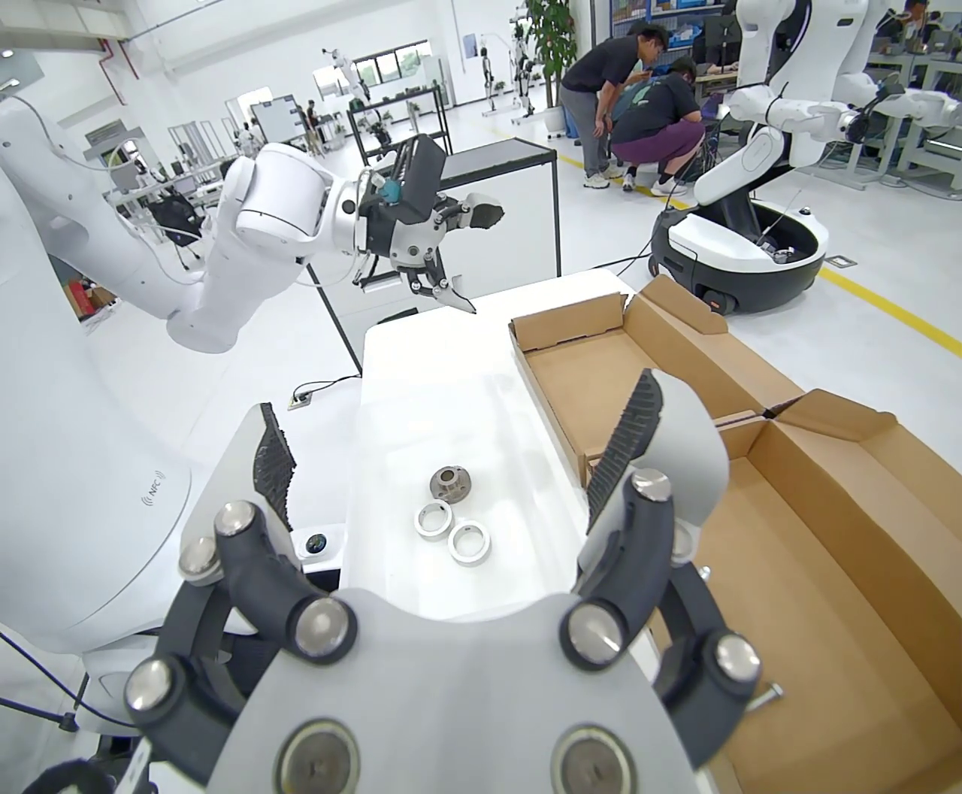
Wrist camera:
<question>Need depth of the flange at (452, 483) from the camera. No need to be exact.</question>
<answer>Roughly 47 centimeters.</answer>
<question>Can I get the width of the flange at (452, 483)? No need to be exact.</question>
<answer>Roughly 5 centimeters.</answer>
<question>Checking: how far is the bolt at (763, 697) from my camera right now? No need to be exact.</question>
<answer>Roughly 26 centimeters.</answer>
